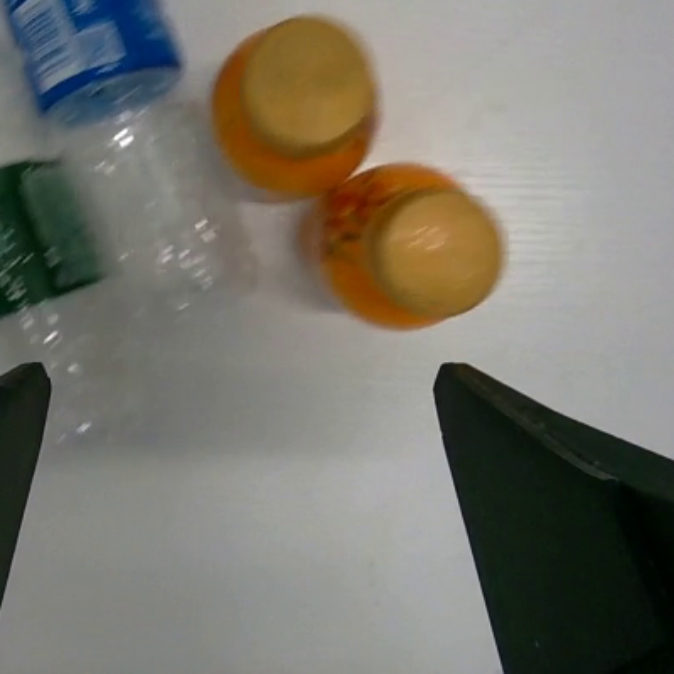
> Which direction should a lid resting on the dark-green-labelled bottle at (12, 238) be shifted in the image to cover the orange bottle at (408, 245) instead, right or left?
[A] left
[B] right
[B] right
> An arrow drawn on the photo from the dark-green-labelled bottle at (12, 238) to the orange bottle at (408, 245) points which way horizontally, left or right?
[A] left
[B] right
[B] right
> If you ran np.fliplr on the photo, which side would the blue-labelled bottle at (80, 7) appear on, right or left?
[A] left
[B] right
[B] right
